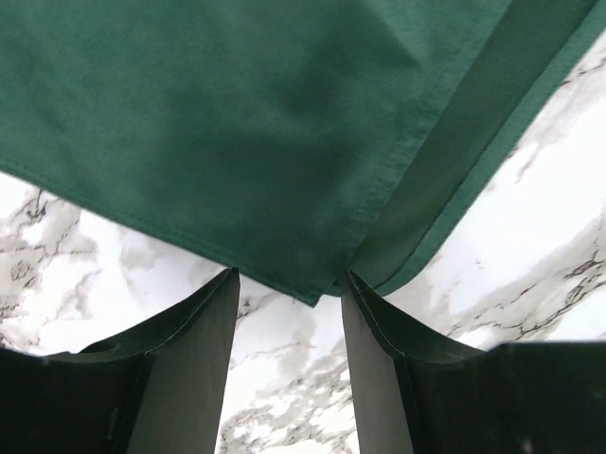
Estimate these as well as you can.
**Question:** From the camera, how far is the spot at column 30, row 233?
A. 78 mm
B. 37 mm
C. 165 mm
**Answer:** C.

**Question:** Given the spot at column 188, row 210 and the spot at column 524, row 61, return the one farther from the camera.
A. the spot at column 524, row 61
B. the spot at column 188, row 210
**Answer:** B.

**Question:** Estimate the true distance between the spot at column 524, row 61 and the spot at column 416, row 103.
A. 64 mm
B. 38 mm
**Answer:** B.

